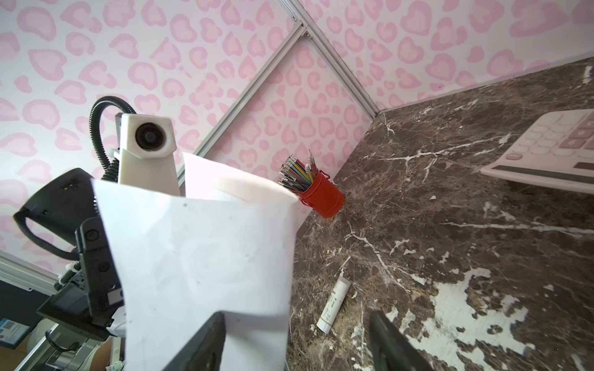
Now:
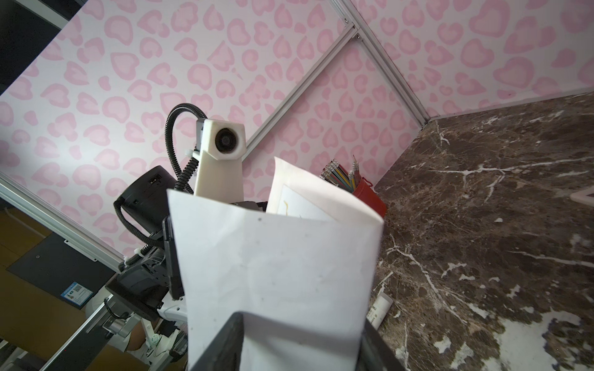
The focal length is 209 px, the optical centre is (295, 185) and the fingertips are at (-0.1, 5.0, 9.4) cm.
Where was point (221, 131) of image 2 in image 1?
[142, 126]
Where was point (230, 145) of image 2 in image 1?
[156, 142]
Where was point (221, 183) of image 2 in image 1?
[149, 182]
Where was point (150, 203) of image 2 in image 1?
[65, 213]
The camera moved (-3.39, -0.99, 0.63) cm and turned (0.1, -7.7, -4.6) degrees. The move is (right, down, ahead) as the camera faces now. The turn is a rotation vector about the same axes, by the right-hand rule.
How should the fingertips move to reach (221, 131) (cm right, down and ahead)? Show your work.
In image 1: (142, 126)
Lens distortion: small
Without the rotation = (142, 126) rotated by (-0.1, 7.7, 4.6) degrees = (186, 121)
Parallax in x = 186 − 221 = -35 px
Pixels from centre = 186 − 295 = -109 px
Depth = (focal length × move right − pixels from centre × move ahead) ÷ parallax = (209 × (-3.39) − (-109) × 0.63) ÷ (-35) = (-708.51 − (-68.67)) ÷ (-35) = -639.84 ÷ (-35) = 18.3 cm
Right of the camera ≈ -6.5 cm
Down from the camera ≈ -4.5 cm
From the fingertips = (right, down, depth) − fingertips = (-6.5, -4.5, 18.3) − (-0.1, 5.0, 9.4) = (-6.4, -9.5, 8.9) cm
Would the fingertips close on that exact spot? no
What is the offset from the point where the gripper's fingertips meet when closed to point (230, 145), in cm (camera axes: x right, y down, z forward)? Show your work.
In image 1: (156, 142)
Lens distortion: small
Without the rotation = (156, 142) rotated by (-0.1, 7.7, 4.6) degrees = (197, 136)
Parallax in x = 197 − 230 = -33 px
Pixels from centre = 197 − 295 = -98 px
Depth = (focal length × move right − pixels from centre × move ahead) ÷ parallax = (209 × (-3.39) − (-98) × 0.63) ÷ (-33) = (-708.51 − (-61.74)) ÷ (-33) = -646.77 ÷ (-33) = 19.6 cm
Right of the camera ≈ -6.1 cm
Down from the camera ≈ -3.6 cm
From the fingertips = (right, down, depth) − fingertips = (-6.1, -3.6, 19.6) − (-0.1, 5.0, 9.4) = (-6.0, -8.6, 10.2) cm
Would the fingertips close on that exact spot? no
